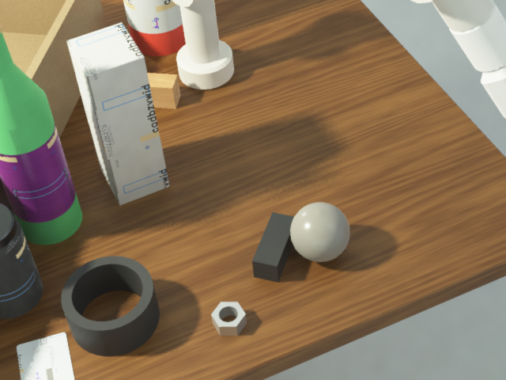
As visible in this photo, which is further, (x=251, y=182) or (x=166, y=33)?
(x=166, y=33)

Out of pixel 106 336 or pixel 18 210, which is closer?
pixel 106 336

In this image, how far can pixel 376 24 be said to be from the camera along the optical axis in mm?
1370

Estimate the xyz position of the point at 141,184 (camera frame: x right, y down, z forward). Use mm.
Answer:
(-135, -6, 1154)

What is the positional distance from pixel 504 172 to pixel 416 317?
0.892 m

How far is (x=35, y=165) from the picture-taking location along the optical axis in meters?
1.037

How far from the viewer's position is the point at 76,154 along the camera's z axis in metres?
1.230

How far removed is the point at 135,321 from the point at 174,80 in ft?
1.283

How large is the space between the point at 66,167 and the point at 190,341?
0.810 ft

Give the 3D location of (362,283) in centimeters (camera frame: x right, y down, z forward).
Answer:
(12.1, 10.3, 105.7)

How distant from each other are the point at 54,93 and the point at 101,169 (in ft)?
0.387

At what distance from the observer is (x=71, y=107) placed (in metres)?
1.283

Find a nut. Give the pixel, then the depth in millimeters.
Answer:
[228, 311], 1034 millimeters

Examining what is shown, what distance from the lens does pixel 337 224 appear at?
1041 millimetres

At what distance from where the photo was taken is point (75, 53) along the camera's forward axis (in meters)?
1.041

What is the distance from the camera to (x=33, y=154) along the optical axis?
102.6 cm

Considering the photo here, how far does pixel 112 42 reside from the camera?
1.050m

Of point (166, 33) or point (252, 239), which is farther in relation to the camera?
point (166, 33)
